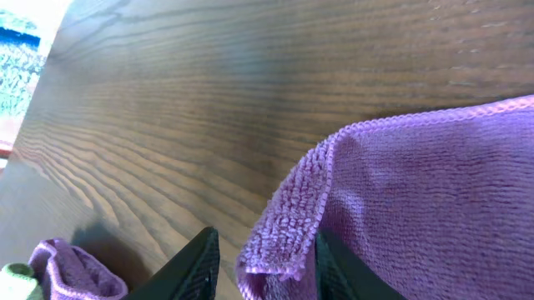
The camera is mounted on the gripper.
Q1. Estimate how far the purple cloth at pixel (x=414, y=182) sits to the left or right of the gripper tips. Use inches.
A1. Probably 2.4 inches to the right.

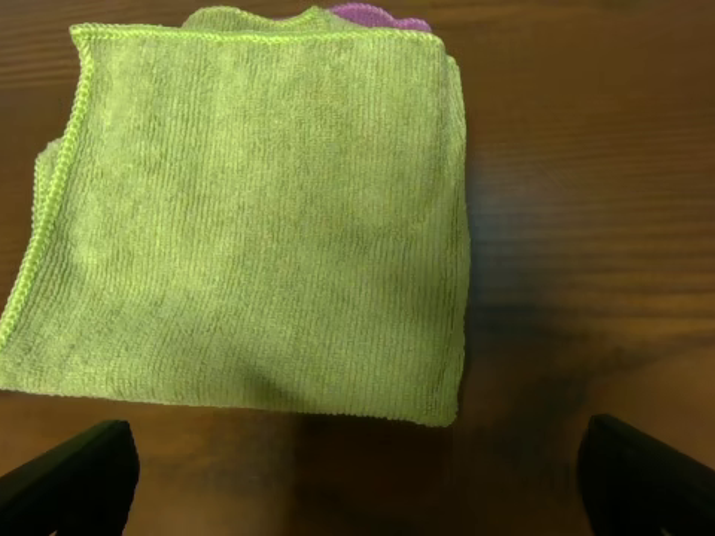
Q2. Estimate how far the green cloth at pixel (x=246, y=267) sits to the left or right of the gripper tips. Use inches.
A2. Probably 1.3 inches to the left.

